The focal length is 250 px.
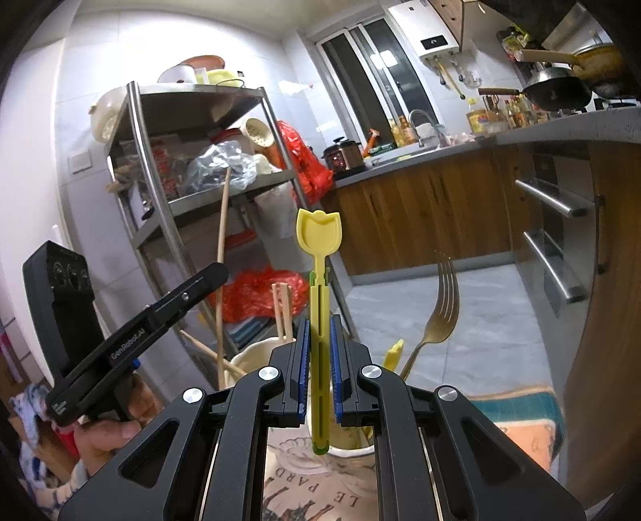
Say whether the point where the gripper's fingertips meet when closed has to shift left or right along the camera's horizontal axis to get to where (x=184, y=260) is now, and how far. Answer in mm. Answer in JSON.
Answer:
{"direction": "left", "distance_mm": 318}

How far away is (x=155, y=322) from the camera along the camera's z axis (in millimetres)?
118

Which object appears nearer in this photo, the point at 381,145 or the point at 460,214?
the point at 460,214

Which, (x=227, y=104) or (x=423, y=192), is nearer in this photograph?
(x=227, y=104)

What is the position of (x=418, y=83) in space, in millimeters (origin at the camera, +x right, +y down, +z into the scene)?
(827, -1531, 1542)

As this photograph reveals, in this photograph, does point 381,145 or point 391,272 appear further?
point 381,145

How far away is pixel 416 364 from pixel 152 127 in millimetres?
1392

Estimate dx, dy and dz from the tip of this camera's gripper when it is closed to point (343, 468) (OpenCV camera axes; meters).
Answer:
(0.015, 0.108, 0.002)

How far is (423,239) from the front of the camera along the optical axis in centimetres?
147.3

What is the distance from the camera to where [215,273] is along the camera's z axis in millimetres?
173

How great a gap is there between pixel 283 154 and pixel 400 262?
109.2 centimetres

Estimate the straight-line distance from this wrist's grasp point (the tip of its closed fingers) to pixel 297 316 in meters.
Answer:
0.724

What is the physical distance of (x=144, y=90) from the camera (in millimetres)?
401

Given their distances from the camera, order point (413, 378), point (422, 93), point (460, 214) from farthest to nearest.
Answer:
point (422, 93)
point (460, 214)
point (413, 378)

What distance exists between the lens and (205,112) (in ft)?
2.423

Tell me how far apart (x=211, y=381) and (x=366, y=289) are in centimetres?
125.0

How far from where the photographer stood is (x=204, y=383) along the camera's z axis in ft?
2.751

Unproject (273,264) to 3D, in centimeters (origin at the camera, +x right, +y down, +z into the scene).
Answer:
(-24.0, -0.5, 124.2)

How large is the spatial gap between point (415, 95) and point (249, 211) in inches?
66.87

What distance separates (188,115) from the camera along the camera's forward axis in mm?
692

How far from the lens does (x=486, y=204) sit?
3.867ft

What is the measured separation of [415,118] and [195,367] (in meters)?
2.174

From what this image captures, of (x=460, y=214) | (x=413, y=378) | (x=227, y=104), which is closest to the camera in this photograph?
(x=227, y=104)

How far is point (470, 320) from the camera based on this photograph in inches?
40.15

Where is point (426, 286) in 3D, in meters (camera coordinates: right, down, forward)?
(0.675, 0.134, 1.475)

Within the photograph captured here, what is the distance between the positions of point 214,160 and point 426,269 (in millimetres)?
1418

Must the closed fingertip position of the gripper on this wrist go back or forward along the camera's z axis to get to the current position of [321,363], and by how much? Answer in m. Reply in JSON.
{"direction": "back", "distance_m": 0.019}
